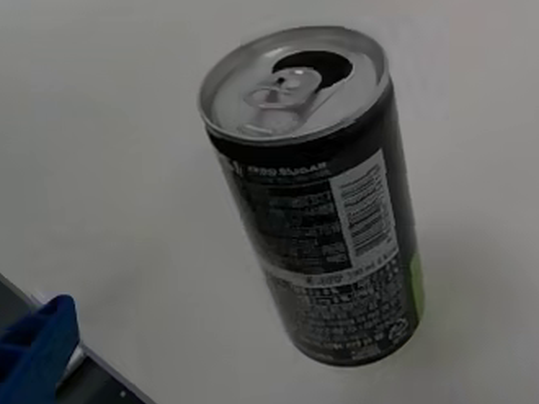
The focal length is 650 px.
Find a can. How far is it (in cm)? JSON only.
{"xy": [324, 203], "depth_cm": 16.6}
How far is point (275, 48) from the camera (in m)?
0.186
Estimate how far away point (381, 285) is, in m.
0.193
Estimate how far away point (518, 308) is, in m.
0.219
